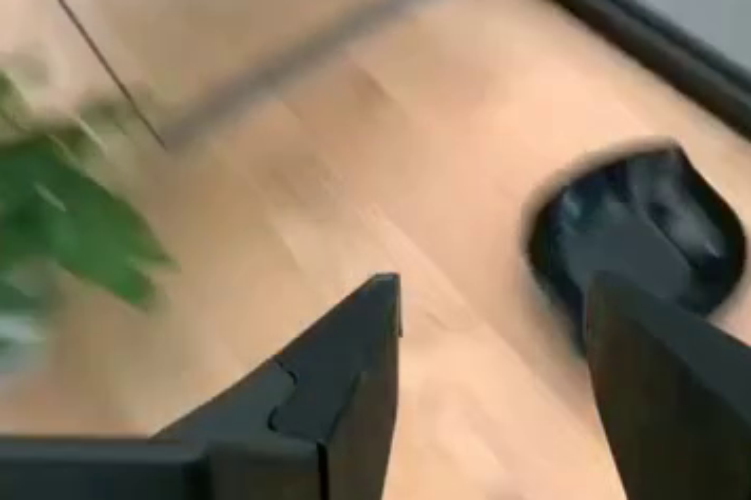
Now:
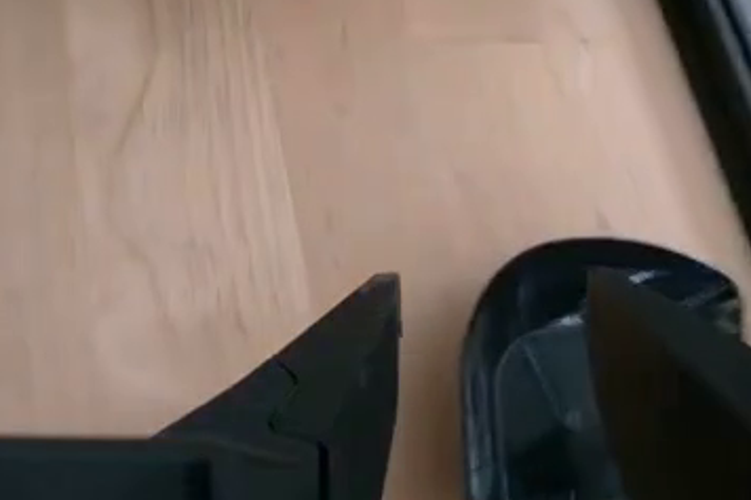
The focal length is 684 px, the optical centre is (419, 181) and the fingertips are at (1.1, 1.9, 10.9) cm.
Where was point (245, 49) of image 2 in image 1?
[358, 198]
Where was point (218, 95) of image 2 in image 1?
[358, 224]
